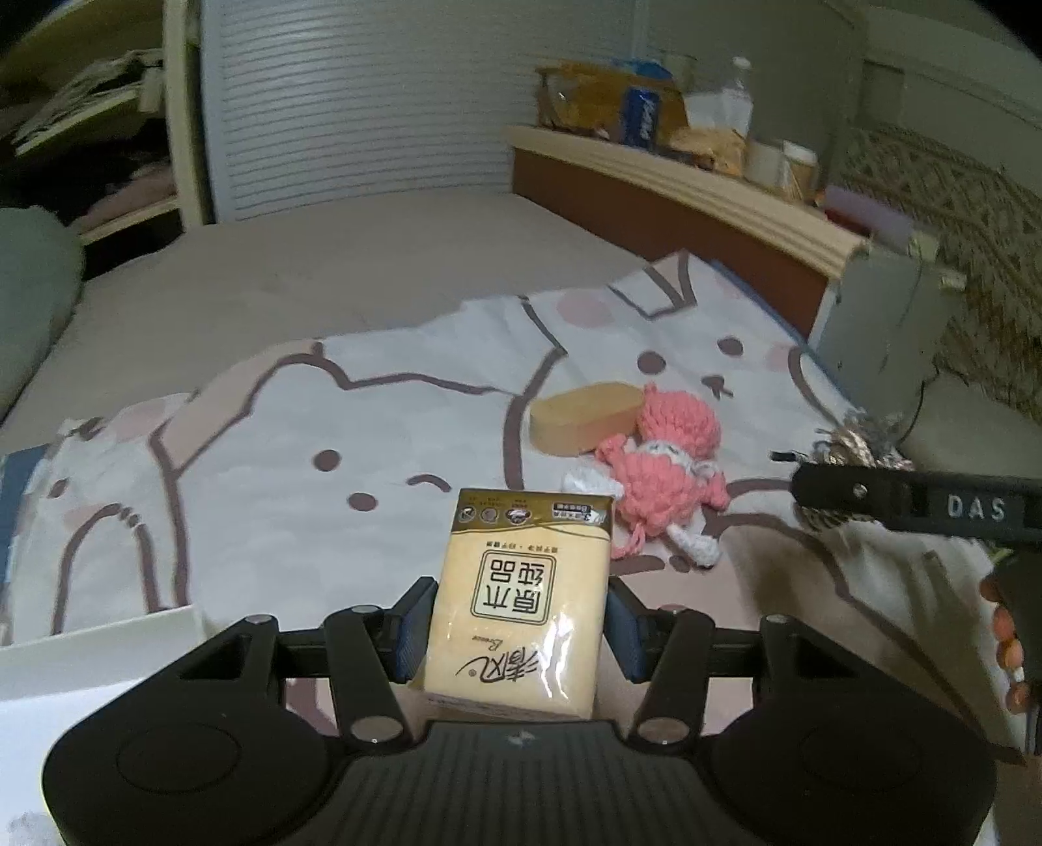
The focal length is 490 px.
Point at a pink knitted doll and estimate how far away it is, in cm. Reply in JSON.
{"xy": [665, 469], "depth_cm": 26.3}
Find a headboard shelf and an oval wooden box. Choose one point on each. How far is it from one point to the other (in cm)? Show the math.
Headboard shelf: pixel (684, 189), depth ≈ 46.9 cm
Oval wooden box: pixel (583, 417), depth ≈ 31.9 cm
Difference in the image plane ≈ 32.8 cm
Depth difference = 46.9 − 31.9 = 15.0 cm
Total distance = √(difference in the image plane² + depth difference²) = √(32.8² + 15.0²) = 36.1 cm
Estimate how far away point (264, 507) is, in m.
0.279
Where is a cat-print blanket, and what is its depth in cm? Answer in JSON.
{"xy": [294, 443], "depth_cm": 32.0}
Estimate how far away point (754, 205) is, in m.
0.393
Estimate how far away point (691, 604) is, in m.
0.250
